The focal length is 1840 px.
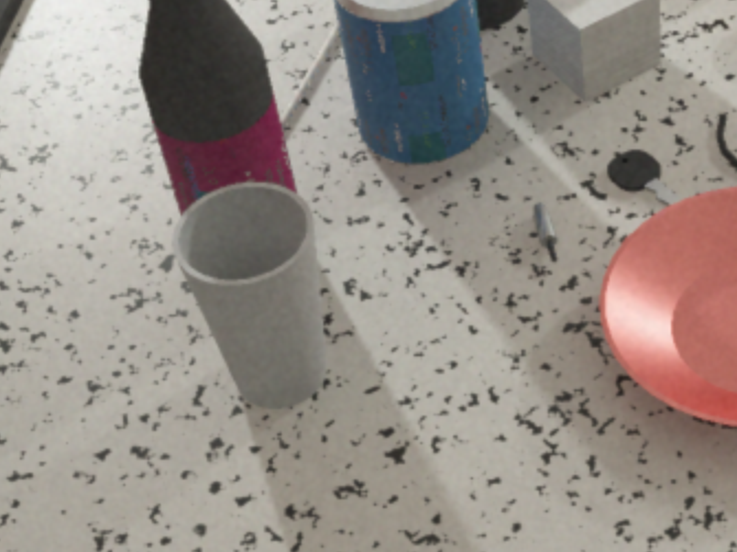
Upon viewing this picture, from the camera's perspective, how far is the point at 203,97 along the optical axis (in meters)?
0.866

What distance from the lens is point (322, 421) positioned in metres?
0.908

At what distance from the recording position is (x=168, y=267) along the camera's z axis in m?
0.994

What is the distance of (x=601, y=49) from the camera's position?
3.339 ft

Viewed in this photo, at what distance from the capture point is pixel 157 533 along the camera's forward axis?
2.877ft

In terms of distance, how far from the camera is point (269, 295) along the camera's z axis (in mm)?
847

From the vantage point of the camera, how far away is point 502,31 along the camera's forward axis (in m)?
1.089

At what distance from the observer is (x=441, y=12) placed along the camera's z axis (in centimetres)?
94.5

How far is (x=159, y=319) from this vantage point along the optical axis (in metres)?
0.969
